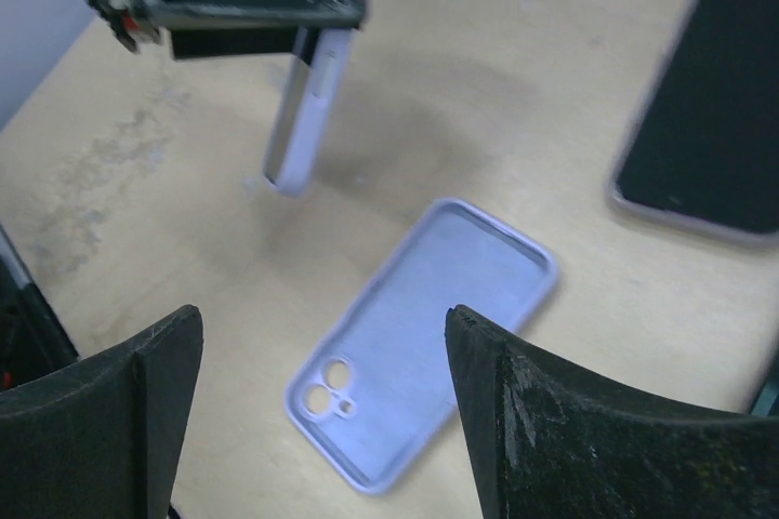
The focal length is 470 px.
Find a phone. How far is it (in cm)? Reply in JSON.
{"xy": [321, 43], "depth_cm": 18.4}
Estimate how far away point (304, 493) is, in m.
0.25
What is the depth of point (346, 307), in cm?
27.5
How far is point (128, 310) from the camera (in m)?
0.34
